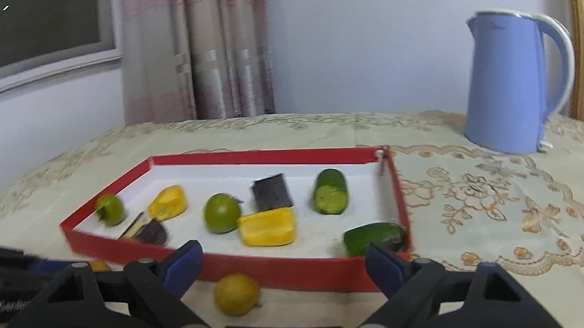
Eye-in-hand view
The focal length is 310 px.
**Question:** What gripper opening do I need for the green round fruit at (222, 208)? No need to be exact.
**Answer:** ~3 centimeters

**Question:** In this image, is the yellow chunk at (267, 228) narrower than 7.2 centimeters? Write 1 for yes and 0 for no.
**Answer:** 1

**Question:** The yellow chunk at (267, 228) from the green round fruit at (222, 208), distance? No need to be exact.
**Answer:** ~5 centimeters

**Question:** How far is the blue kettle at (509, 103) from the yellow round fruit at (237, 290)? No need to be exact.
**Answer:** ~47 centimeters

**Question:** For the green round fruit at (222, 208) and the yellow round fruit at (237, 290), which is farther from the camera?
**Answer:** the green round fruit

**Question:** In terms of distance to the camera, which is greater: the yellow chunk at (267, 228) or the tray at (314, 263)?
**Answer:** the yellow chunk

